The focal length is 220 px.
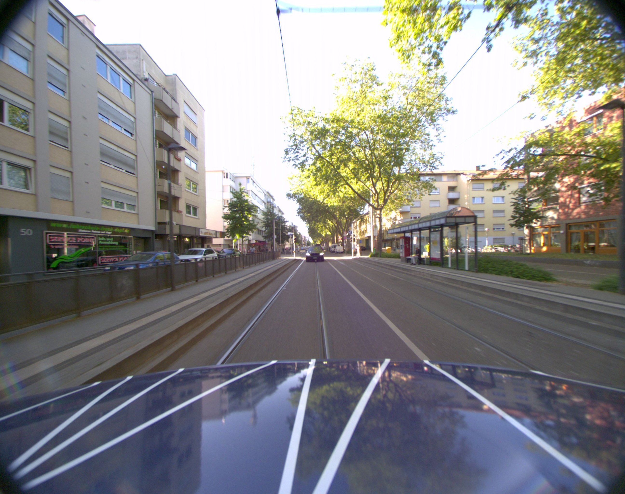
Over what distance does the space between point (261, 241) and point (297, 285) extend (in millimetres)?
52494

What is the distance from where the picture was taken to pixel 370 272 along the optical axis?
14.2 m

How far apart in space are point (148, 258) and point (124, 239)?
21.0ft

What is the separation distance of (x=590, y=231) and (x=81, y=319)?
33.3m

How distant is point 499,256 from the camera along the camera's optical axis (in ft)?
61.6

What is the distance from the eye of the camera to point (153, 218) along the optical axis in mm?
18342

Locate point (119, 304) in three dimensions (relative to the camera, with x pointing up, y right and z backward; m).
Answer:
(-1.30, -4.59, -5.18)

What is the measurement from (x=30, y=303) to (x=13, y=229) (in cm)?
1129

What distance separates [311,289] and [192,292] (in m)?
4.26

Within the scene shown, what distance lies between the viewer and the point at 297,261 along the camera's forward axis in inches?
945

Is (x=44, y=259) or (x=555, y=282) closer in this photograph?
(x=555, y=282)

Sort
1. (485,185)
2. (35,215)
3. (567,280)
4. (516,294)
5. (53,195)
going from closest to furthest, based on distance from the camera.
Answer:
1. (516,294)
2. (567,280)
3. (35,215)
4. (53,195)
5. (485,185)

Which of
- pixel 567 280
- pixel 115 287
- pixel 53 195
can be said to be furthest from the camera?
pixel 53 195

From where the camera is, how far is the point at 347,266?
18919 millimetres

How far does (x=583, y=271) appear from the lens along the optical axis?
38.2 feet

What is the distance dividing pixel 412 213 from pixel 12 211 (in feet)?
165

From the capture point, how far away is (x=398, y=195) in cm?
3147

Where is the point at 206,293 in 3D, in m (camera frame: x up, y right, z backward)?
(-1.39, -3.38, -6.89)

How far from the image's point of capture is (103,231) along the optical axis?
14174mm

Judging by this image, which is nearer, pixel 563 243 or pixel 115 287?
pixel 115 287

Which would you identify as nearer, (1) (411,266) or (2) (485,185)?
(1) (411,266)

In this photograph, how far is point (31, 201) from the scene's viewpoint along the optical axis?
10.6 metres

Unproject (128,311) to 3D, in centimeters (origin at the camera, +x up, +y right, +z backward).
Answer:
(-146, -439, -521)
